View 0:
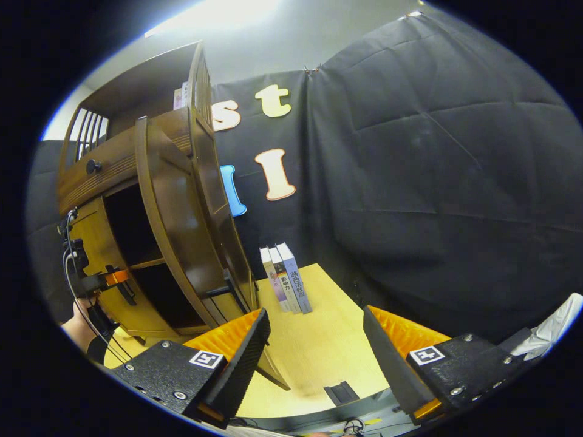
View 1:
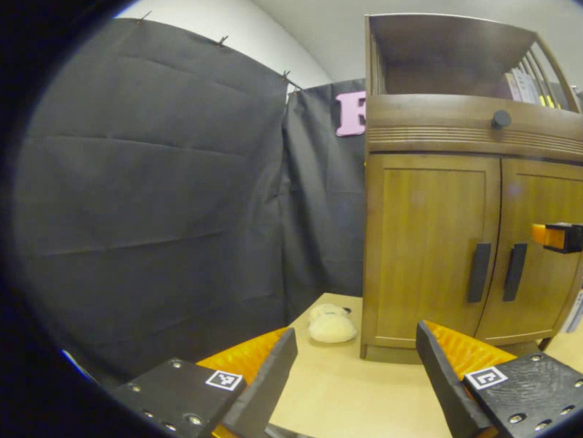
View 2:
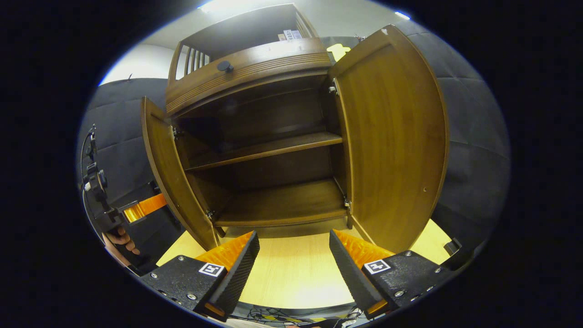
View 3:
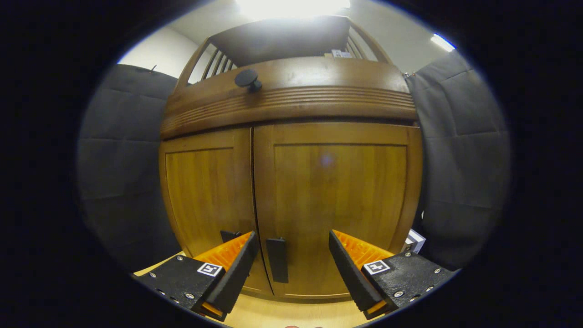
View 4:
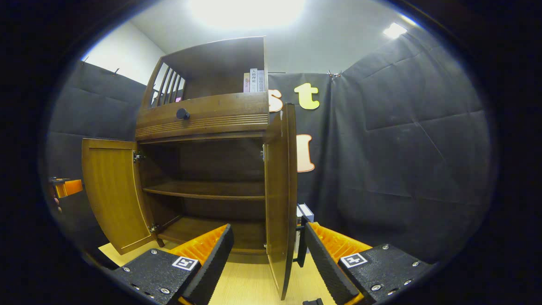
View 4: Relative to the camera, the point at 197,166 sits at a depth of seventy-seven centimetres.
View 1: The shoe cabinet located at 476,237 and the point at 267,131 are one hundred twenty-nine centimetres apart.
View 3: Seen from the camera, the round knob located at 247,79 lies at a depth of eighteen centimetres.
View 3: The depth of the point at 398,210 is eighteen centimetres.
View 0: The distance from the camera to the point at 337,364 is thirty-three centimetres.
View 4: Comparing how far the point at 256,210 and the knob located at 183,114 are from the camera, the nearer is the knob located at 183,114.
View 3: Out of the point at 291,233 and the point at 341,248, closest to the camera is the point at 341,248.
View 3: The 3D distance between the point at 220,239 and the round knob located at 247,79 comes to thirty-six centimetres.
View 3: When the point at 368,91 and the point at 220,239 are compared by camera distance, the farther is the point at 220,239.
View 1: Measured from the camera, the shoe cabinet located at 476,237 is thirty-three centimetres away.
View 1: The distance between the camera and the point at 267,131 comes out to one hundred thirty-two centimetres.
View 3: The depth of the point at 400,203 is eighteen centimetres.
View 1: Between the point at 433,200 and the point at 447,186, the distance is four centimetres.
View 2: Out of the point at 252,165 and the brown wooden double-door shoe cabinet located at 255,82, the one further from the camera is the point at 252,165.
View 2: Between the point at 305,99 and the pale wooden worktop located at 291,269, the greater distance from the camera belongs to the point at 305,99.
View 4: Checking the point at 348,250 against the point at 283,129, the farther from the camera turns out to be the point at 283,129.
